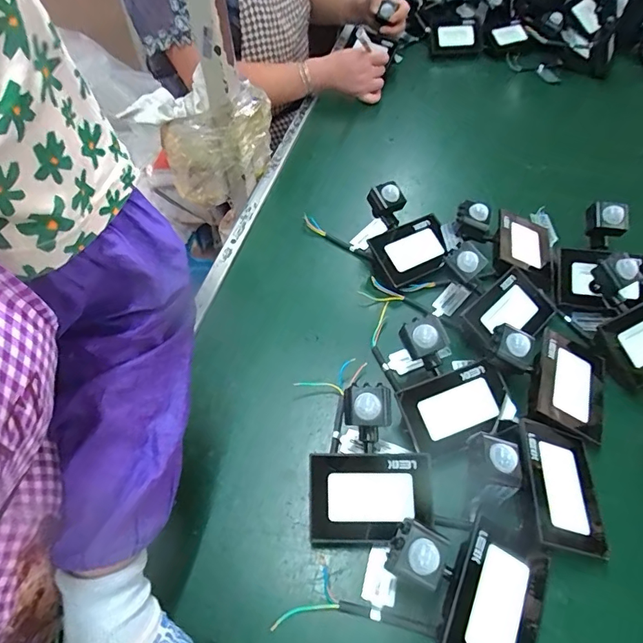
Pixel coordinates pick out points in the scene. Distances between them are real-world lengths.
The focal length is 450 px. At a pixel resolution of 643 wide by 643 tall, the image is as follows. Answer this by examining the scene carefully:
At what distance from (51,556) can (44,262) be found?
0.192 metres

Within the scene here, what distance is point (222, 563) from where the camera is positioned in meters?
0.396

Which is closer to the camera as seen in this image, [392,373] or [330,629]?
[330,629]

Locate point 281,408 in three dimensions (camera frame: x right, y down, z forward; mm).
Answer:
(-43, 94, 481)

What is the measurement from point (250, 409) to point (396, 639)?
0.243m

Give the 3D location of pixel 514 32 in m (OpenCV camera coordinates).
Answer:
(0.393, -0.589, 0.917)

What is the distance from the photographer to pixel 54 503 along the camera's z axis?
288 millimetres

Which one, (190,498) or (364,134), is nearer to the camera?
(190,498)

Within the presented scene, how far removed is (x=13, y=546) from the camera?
10.08 inches

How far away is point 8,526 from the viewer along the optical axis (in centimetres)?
25.8

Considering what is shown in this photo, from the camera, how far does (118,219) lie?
265 mm

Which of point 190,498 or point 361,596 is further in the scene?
point 190,498

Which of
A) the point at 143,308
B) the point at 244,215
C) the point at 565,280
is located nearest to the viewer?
the point at 143,308

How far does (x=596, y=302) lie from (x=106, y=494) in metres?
0.538

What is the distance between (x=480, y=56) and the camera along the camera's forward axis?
35.78 inches

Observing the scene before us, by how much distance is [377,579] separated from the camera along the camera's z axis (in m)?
0.392

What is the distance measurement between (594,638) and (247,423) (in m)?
0.348

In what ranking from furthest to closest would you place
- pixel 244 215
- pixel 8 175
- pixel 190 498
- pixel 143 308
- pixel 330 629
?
pixel 244 215 → pixel 190 498 → pixel 330 629 → pixel 143 308 → pixel 8 175

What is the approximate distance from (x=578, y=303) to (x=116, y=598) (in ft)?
1.787

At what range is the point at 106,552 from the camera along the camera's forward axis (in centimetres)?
28.1

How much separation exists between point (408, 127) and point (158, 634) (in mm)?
792

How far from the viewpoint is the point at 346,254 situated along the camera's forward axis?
62.7cm

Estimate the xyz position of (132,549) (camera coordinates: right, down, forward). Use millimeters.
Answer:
(-123, 149, 292)
